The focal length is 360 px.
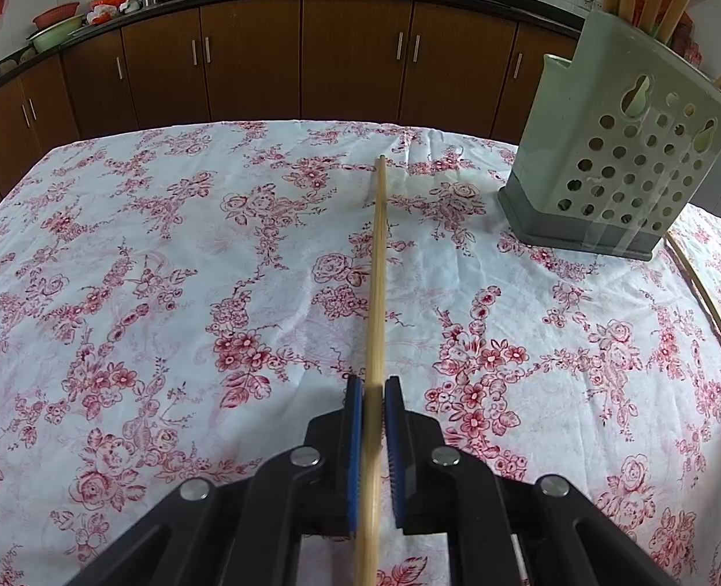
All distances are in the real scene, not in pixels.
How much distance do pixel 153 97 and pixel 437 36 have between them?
1.124 m

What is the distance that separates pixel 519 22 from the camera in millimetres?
884

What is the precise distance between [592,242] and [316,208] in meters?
0.175

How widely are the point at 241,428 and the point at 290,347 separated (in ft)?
0.127

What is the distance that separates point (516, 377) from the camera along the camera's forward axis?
13.7 cm

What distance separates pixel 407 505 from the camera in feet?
0.206

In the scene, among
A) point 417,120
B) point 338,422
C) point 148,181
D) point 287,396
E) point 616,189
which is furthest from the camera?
point 417,120

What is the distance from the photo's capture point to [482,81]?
3.560 ft

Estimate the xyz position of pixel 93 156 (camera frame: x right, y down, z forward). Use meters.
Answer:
(-0.252, -0.130, 0.247)

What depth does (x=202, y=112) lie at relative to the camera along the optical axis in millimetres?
1195

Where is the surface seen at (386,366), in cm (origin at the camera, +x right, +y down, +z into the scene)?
(1.0, 2.9, 13.7)

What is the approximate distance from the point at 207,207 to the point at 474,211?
163mm

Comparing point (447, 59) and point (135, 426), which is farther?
point (447, 59)

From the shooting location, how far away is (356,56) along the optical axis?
41.31 inches

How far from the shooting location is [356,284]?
6.46 inches

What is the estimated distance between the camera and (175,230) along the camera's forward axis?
0.596ft

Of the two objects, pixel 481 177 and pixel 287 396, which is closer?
pixel 287 396

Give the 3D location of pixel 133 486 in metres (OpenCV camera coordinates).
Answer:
(-0.083, 0.069, 0.095)

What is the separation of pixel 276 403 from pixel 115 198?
7.70 inches

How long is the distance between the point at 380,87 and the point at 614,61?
122.5 cm

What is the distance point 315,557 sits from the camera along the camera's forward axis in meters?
0.089

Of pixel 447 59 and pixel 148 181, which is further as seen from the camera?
pixel 447 59

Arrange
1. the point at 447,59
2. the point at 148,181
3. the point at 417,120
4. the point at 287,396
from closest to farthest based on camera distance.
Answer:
the point at 287,396 < the point at 148,181 < the point at 447,59 < the point at 417,120
